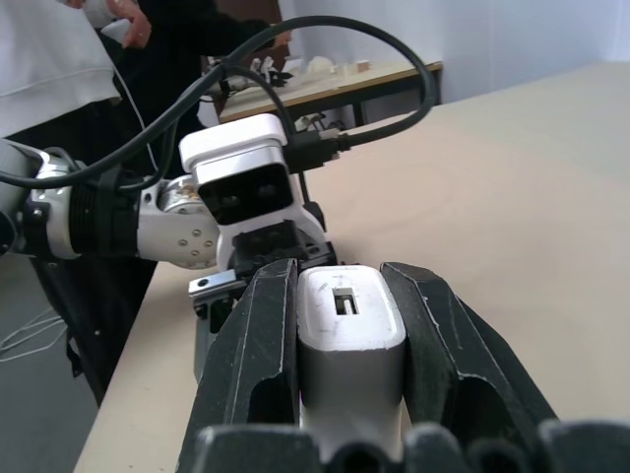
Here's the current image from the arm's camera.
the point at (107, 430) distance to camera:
20.7 centimetres.
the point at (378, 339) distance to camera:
7.4 centimetres.
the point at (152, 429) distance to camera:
20.1 centimetres.
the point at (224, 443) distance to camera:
5.0 centimetres.
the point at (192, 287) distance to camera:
19.7 centimetres.
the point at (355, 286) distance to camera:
8.9 centimetres.
